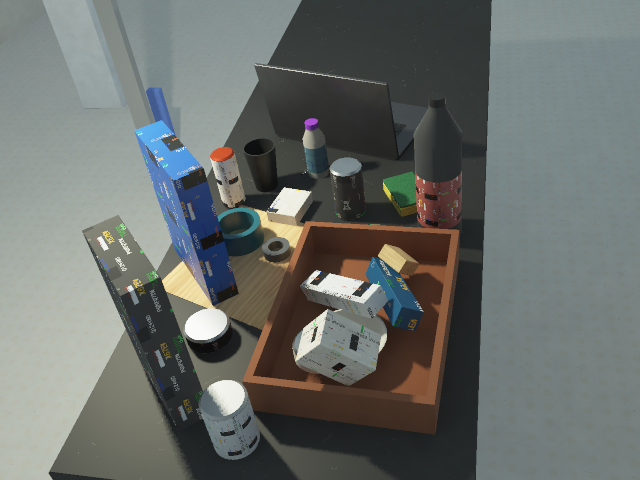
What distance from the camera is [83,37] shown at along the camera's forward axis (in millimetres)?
3754

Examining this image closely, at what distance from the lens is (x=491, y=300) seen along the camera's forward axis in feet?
8.25

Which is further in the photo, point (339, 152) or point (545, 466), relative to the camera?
point (545, 466)

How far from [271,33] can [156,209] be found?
186.4 centimetres

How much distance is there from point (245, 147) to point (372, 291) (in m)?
0.56

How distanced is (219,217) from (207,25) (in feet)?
11.99

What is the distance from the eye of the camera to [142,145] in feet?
4.21

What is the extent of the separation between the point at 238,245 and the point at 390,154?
443 millimetres

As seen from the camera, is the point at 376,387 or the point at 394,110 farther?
the point at 394,110

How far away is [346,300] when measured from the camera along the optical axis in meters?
1.20

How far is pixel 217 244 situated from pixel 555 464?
1.30 m

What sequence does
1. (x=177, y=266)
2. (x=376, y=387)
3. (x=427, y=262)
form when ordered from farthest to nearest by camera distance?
(x=177, y=266) → (x=427, y=262) → (x=376, y=387)

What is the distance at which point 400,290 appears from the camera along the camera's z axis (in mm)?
1205

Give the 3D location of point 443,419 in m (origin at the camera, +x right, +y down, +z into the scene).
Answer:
(0.192, 0.279, 1.085)

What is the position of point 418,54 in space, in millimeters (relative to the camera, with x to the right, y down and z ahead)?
(289, -543, 2042)

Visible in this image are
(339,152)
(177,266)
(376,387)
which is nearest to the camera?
(376,387)

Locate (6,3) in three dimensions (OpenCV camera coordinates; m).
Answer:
(-2.253, -1.699, 5.008)

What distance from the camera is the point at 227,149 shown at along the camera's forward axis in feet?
4.97

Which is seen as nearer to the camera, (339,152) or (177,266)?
(177,266)

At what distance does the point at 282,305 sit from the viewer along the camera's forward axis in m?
1.23

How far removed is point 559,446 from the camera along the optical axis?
2.04 m

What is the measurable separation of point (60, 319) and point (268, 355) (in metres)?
1.81

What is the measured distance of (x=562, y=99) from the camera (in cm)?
349.4
